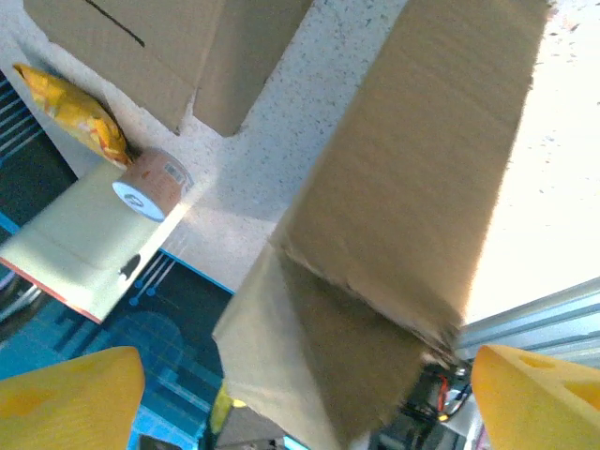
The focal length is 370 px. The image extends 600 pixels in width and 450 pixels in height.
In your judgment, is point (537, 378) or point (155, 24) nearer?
point (537, 378)

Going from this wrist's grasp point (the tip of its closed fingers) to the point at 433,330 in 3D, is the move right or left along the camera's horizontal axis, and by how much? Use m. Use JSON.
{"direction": "right", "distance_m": 0.030}

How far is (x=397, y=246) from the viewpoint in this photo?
8.9 cm

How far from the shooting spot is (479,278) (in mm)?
334

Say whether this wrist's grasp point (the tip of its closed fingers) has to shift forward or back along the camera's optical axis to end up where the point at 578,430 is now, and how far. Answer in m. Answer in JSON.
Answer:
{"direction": "back", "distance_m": 0.034}

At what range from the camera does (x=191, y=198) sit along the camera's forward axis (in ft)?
1.725

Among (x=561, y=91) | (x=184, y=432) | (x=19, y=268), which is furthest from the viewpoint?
(x=184, y=432)

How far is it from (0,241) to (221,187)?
0.550 metres

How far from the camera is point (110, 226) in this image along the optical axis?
0.480m

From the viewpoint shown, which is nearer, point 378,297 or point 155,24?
point 378,297

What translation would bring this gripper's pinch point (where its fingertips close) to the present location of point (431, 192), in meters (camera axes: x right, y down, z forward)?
(0.033, -0.044, 0.003)

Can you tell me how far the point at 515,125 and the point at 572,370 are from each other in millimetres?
74

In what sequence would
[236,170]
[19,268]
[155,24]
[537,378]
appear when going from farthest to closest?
[19,268] → [236,170] → [155,24] → [537,378]

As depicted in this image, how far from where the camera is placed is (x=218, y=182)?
445 mm

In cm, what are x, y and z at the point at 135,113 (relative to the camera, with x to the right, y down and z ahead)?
(-18.8, -13.0, 41.3)

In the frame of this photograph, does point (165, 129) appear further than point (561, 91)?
Yes

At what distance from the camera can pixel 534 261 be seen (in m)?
0.281

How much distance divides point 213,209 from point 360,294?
460 millimetres

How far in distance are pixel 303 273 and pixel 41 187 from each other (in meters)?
0.832

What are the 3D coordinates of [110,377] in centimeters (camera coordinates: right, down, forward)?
(-4.2, 3.3, 8.0)

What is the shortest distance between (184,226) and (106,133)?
25.3 cm

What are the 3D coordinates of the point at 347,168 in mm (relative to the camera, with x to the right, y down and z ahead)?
(11, -15, 91)

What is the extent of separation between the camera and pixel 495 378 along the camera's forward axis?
8.3 cm

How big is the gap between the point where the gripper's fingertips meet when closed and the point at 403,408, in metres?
0.509

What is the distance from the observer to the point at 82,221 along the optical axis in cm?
47.4

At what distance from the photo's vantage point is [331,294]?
86mm
